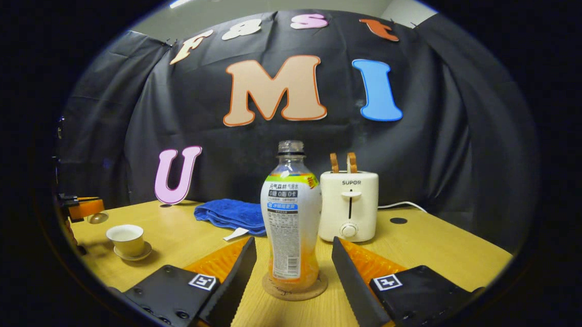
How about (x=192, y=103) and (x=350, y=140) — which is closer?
(x=350, y=140)

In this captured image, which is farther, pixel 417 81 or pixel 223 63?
pixel 223 63

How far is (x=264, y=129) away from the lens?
601mm

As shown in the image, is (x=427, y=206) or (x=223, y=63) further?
(x=223, y=63)

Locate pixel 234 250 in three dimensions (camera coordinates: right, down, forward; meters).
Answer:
(-0.048, 0.081, 0.114)

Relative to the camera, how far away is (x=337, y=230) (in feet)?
1.009

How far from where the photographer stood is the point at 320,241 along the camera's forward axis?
0.342 m

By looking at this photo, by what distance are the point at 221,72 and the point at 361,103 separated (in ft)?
2.047

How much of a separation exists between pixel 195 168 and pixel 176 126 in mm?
276

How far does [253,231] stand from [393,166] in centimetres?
53.3

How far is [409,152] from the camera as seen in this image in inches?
19.85

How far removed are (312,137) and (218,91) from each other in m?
0.477

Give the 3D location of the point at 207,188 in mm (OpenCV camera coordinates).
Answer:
(-384, 124, 676)

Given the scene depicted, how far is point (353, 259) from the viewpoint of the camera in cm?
10.0

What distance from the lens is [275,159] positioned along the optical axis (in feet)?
2.017

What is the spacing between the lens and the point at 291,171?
156 millimetres

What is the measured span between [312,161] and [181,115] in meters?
0.692

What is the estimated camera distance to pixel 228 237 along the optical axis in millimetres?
339

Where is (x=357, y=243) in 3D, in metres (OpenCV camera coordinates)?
(0.145, 0.199, 0.301)

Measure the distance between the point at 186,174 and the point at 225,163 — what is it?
21.3cm

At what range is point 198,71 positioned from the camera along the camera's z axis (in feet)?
2.035
